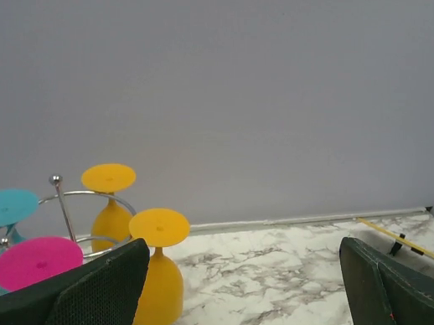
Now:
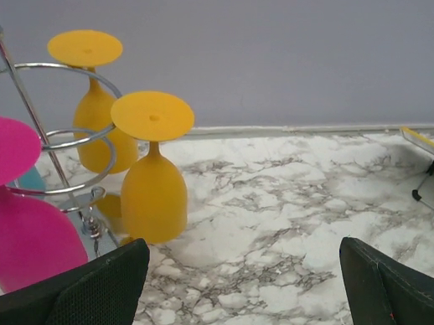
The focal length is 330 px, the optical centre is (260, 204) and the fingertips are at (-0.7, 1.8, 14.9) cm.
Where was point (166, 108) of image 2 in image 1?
[169, 220]
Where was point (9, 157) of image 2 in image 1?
[61, 267]
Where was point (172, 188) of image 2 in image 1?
[171, 281]
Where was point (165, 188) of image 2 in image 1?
[166, 281]
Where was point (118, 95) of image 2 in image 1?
[133, 213]
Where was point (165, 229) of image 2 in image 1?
[163, 315]
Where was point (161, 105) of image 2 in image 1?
[165, 219]
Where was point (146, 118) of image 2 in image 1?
[154, 229]
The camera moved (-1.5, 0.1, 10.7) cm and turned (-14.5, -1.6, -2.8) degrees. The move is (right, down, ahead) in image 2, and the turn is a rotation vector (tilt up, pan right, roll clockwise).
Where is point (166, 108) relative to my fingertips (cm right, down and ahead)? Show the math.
In image 1: (169, 220)
Lens distortion: small, but there's too little parallax to triangulate reliably
Estimated depth ≈ 32.1 cm
Right of the camera = (x − centre x) × depth / focal length = (166 − 260) × 32.1 / 330 = -9.1 cm
Down from the camera = (y − centre y) × depth / focal length = (108 − 204) × 32.1 / 330 = -9.3 cm
From the fingertips = (right, down, depth) − fingertips = (-9.1, -9.3, 32.1) − (-0.7, 1.8, 14.9) = (-8.4, -11.1, 17.2) cm
Would the fingertips close on that exact spot? no
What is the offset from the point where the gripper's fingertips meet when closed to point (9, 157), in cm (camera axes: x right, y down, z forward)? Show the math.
In image 1: (61, 267)
Lens distortion: small
Without the rotation = (61, 267) rotated by (14.5, 1.6, 2.8) degrees = (75, 173)
Parallax in x = 75 − 9 = 66 px
Pixels from centre = 75 − 260 = -185 px
Depth = (focal length × move right − pixels from centre × move ahead) / parallax = (330 × (-1.5) − (-185) × 10.7) / 66 = (-495 − (-1979.5)) / 66 = 1484.5 / 66 = 22.5 cm
Right of the camera ≈ -17.4 cm
Down from the camera ≈ -3.2 cm
From the fingertips = (right, down, depth) − fingertips = (-17.4, -3.2, 22.5) − (-0.7, 1.8, 14.9) = (-16.7, -5.0, 7.6) cm
Would the fingertips close on that exact spot? no
